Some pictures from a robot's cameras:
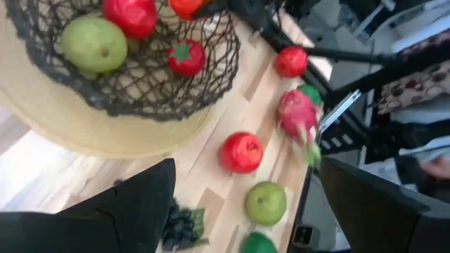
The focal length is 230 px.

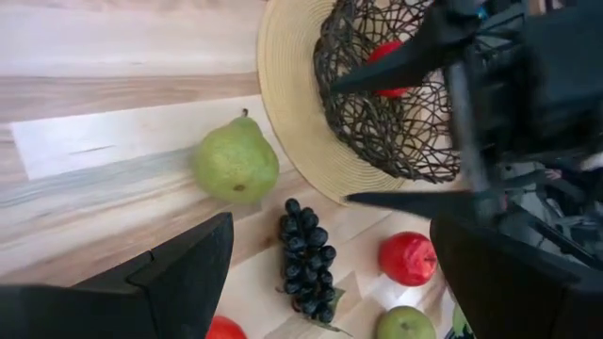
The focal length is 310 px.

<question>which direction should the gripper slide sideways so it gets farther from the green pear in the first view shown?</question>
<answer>Right</answer>
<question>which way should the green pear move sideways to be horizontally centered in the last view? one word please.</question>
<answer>Left</answer>
